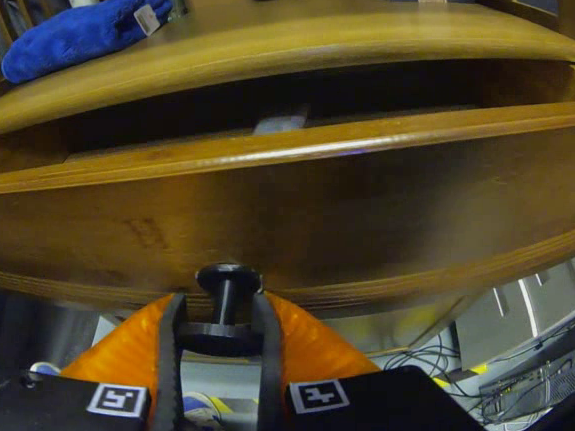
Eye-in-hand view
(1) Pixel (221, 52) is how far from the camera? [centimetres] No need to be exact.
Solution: 16
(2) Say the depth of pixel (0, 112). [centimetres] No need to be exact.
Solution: 17
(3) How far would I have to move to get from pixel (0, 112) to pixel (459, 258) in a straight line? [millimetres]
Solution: 321
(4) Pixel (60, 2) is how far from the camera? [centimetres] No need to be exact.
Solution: 30
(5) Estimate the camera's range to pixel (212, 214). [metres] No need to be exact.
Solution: 0.11
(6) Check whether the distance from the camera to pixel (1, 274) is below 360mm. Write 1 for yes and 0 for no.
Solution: 1
